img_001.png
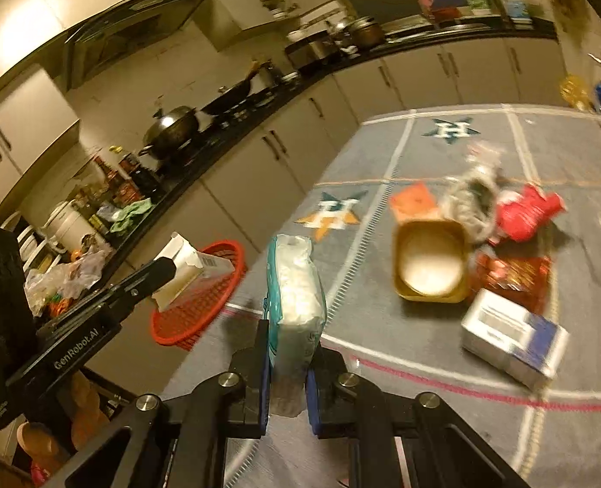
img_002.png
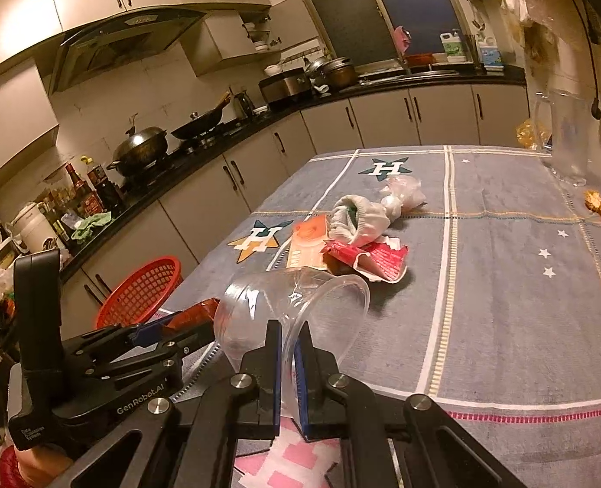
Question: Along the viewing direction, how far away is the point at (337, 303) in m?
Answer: It's 0.19 m away.

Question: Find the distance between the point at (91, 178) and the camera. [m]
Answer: Around 0.83 m.

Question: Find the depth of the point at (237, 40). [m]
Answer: 1.41 m from the camera.

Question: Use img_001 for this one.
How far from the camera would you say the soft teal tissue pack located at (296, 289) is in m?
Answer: It's 0.08 m away.

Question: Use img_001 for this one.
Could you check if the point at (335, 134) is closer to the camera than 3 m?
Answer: yep

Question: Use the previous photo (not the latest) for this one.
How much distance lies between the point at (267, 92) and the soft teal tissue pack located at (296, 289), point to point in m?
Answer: It's about 1.92 m.

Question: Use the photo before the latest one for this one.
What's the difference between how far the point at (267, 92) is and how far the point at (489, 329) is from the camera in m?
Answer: That's about 1.52 m.

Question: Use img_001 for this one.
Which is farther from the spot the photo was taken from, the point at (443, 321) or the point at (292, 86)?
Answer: My answer is the point at (292, 86).

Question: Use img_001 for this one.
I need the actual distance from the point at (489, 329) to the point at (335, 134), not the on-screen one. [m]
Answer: I'd say 1.51 m.

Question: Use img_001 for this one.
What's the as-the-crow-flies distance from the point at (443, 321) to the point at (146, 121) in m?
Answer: I get 1.54 m.

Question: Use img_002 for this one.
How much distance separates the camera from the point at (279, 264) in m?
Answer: 0.33 m, roughly.

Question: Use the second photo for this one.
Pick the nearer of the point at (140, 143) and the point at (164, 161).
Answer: Going with the point at (140, 143).

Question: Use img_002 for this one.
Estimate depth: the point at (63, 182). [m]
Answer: The point at (63, 182) sits about 0.90 m away.

